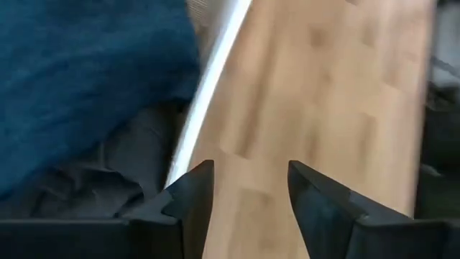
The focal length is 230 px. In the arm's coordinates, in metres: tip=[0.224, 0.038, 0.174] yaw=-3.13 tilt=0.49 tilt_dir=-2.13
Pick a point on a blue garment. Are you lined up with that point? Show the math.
Blue garment: at (99, 55)
Where the gripper would land: (198, 155)
Gap right in the picture: about -0.108 m
Gap up in the picture: about 0.106 m
Picture right, in the arm's axes = (cos(yaw), sin(yaw)) = (cos(-3.13), sin(-3.13)) = (-1.000, -0.012)
Picture up, in the arm's axes = (-sin(yaw), cos(yaw)) = (0.012, -1.000)
Move = gap right * picture right + gap up * picture up = -0.108 * (-1.000, -0.012) + 0.106 * (0.012, -1.000) = (0.109, -0.105) m
Goal = tip + move = (0.224, 0.038) + (0.109, -0.105) = (0.333, -0.067) m
Length of the move = sqrt(0.109^2 + (-0.105)^2) = 0.151 m
Lined up (within 0.02 m)? 0.151 >= 0.02, so no
